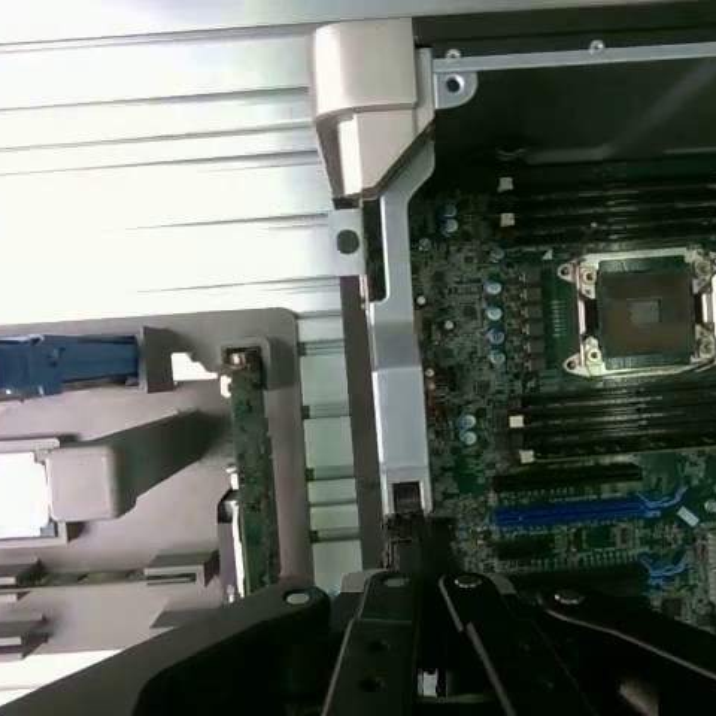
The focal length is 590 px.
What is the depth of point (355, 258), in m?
0.216
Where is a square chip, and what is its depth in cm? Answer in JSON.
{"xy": [645, 306], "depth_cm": 35.1}
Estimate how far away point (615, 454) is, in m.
0.353
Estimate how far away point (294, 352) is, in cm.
36.5
